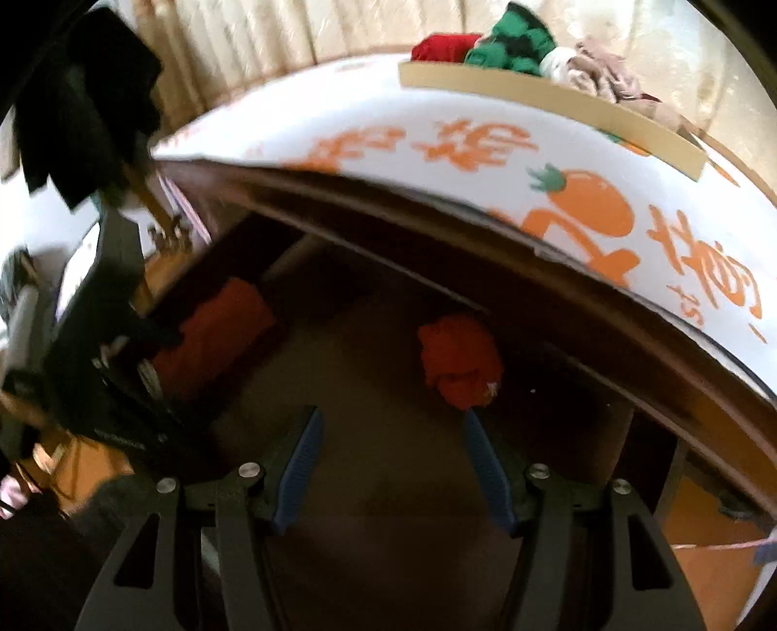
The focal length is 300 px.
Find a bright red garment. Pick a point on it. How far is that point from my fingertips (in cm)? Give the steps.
Where the fingertips would meet: pixel (394, 416), depth: about 12.9 cm
Bright red garment: pixel (460, 356), depth: about 20.1 cm
Ahead = object depth - fingertip depth = 20.1 - 12.9 = 7.2 cm
Right of the fingertips: about 4.6 cm
Down from the fingertips: about -2.2 cm
Distance = sqrt(ahead^2 + right^2 + down^2) = sqrt(7.2^2 + 4.6^2 + (-2.2)^2) = 8.8 cm
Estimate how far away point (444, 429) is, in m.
0.191
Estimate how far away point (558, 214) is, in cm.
8.3
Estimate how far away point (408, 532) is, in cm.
15.4
